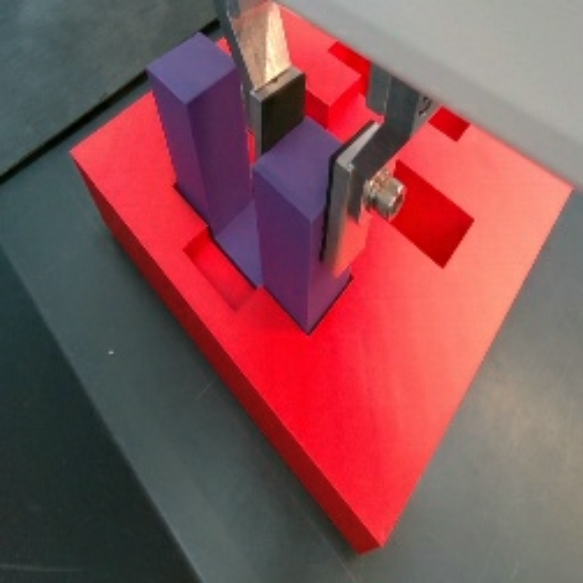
Input: closer to camera: the surface at column 299, row 392 or the surface at column 244, row 70?
Output: surface at column 244, row 70
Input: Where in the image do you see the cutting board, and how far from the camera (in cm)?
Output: No cutting board in this image.
Input: Find the board. Give the pixel, then the depth in cm.
Output: column 436, row 341, 16.6 cm
